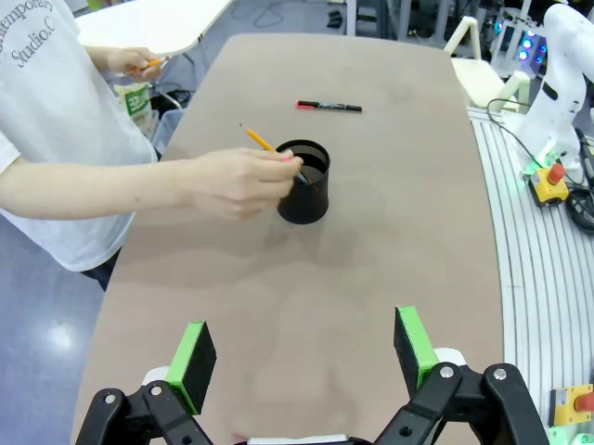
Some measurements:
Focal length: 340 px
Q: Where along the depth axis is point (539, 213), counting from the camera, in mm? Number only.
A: 658
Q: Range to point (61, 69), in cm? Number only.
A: 43.5
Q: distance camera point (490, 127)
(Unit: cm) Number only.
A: 80.2
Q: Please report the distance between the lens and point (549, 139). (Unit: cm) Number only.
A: 64.8
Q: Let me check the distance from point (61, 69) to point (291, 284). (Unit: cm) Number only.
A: 53.7
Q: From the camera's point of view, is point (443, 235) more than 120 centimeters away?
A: no
